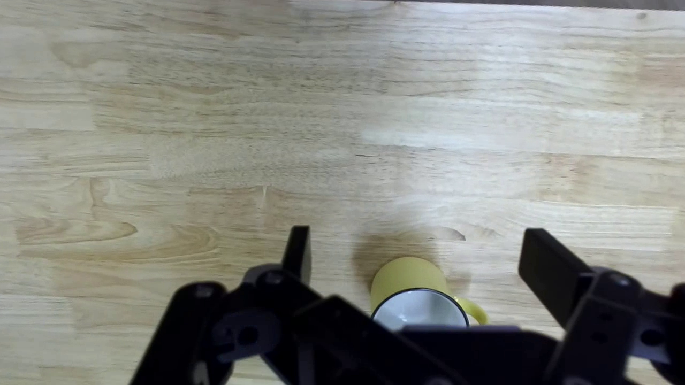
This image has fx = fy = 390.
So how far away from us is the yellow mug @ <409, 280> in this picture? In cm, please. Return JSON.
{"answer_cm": 37.5}
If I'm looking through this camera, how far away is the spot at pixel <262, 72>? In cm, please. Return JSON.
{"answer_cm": 39.6}
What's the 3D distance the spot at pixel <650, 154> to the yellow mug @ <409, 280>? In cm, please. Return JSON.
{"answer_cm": 28.1}
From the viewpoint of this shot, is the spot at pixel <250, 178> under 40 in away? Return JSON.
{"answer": true}
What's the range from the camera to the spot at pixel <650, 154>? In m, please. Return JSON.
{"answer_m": 0.402}
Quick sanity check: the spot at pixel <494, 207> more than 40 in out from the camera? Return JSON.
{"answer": false}
